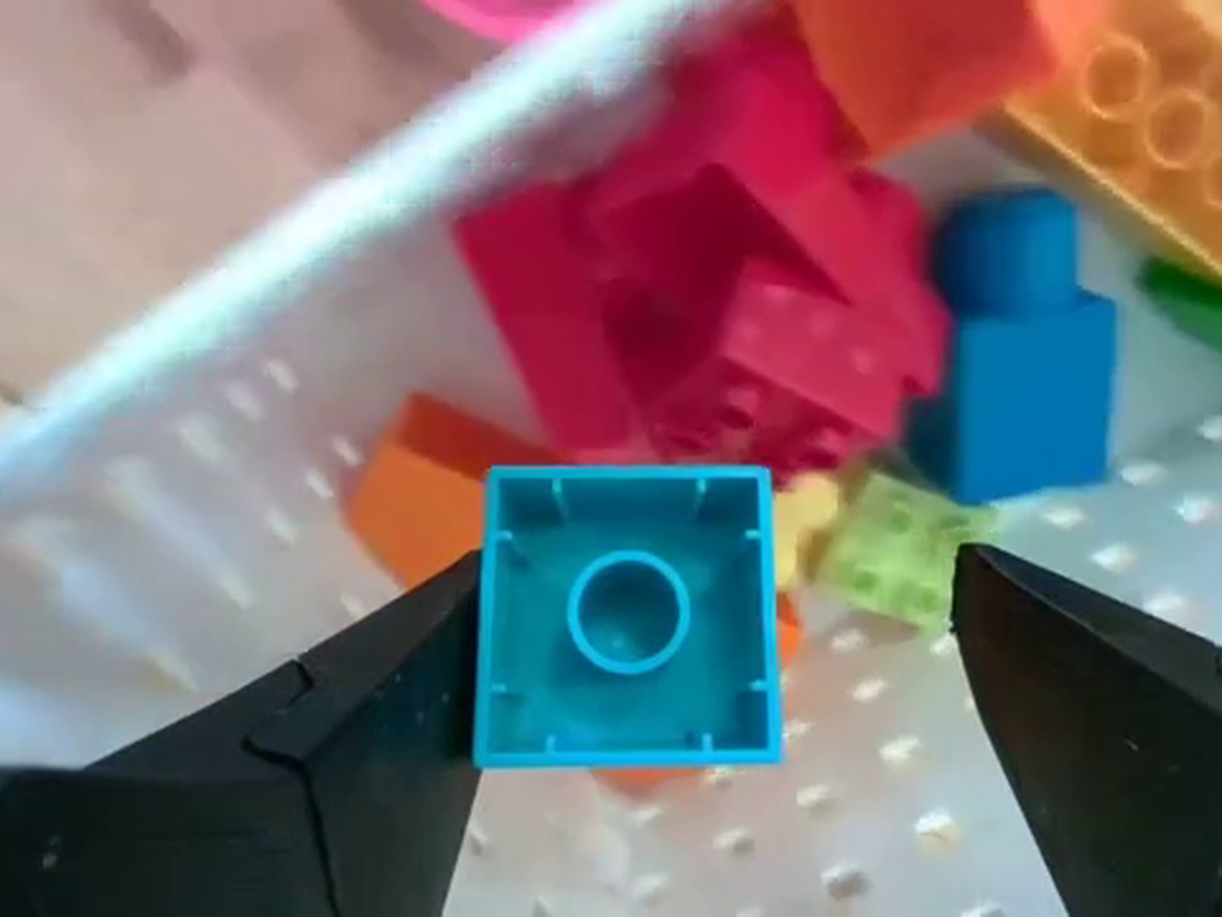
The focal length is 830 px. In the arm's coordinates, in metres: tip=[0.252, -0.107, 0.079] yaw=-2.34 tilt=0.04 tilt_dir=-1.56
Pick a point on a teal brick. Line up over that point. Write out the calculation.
Teal brick: pixel (622, 612)
Spot straight below the gripper: (750, 598)
Gap right in the picture ≈ -0.016 m
Gap up in the picture ≈ 0.004 m
Picture right, in the arm's axes = (cos(yaw), sin(yaw)) = (cos(-2.34), sin(-2.34)) = (-0.696, -0.718)
Picture up, in the arm's axes = (-sin(yaw), cos(yaw)) = (0.718, -0.696)
Move = gap right × picture right + gap up × picture up = -0.016 × (-0.696, -0.718) + 0.004 × (0.718, -0.696) = (0.014, 0.009) m
Target = tip + move = (0.252, -0.107) + (0.014, 0.009) = (0.266, -0.098) m
Length of the move = √(0.014² + 0.009²) = 0.017 m
Already lined up (within 0.02 m)? 0.017 < 0.02, so yes
